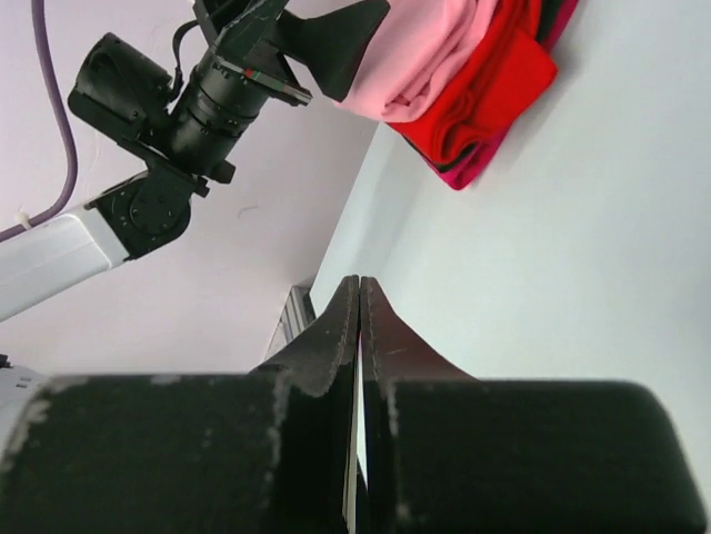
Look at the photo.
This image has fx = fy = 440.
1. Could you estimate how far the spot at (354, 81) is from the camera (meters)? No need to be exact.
0.33 m
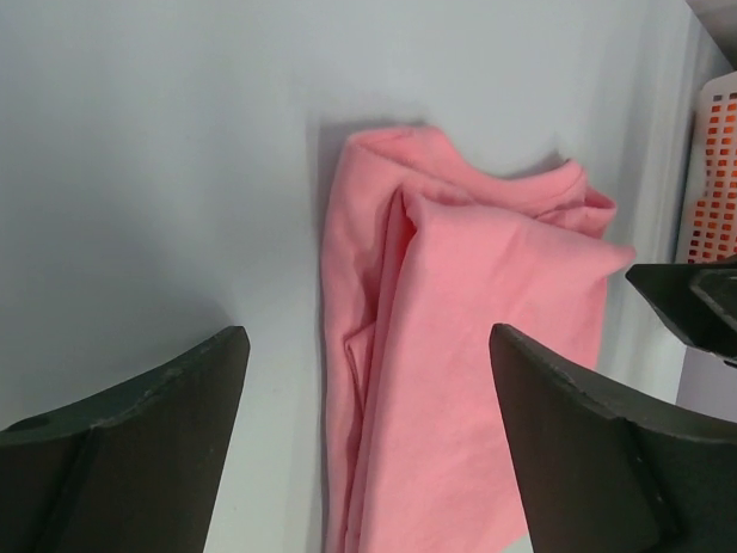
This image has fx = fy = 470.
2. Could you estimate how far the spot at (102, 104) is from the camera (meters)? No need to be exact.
0.11 m
